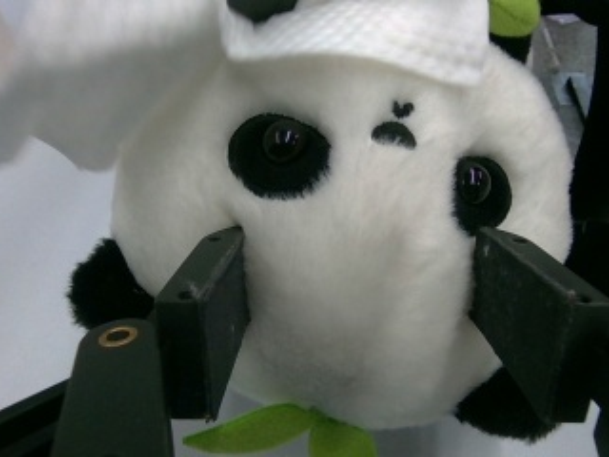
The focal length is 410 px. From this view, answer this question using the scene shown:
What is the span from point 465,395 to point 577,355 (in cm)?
4.5

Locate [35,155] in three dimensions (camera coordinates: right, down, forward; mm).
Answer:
(-152, -42, 240)

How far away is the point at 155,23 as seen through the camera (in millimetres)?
86

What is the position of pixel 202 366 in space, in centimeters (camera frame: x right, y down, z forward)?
(-1.7, 2.3, 6.8)

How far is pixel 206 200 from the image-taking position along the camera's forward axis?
3.82 inches

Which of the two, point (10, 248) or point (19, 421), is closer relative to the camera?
point (19, 421)

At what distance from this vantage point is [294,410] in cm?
10.8

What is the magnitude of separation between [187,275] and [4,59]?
244 millimetres

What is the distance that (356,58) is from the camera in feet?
0.30

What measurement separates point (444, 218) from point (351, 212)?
0.88 inches

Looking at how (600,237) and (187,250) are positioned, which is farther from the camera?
(600,237)

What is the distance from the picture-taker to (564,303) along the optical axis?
0.06 metres

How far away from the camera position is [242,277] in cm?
9.3

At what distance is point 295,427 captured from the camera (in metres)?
0.11

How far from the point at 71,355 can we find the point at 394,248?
143mm

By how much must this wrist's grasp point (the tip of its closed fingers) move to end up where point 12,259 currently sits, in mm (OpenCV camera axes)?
(-152, 7, 87)

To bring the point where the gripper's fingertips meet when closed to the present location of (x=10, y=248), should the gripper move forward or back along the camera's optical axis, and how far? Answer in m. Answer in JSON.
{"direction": "forward", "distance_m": 0.090}

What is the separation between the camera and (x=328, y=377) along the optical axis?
0.331 ft

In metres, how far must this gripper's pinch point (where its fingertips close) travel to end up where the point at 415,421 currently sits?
0.05

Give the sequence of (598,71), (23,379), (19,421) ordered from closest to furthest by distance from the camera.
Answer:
(19,421)
(23,379)
(598,71)

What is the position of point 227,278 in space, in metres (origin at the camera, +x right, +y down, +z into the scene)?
(-0.015, 0.010, 0.081)

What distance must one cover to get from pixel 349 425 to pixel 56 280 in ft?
0.50

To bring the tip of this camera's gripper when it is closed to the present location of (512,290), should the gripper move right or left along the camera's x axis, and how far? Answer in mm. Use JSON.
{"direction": "right", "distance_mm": 24}

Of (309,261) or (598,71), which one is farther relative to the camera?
(598,71)

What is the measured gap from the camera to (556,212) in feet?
0.32

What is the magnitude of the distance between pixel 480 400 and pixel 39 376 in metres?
0.16

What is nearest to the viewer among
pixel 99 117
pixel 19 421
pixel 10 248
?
pixel 19 421
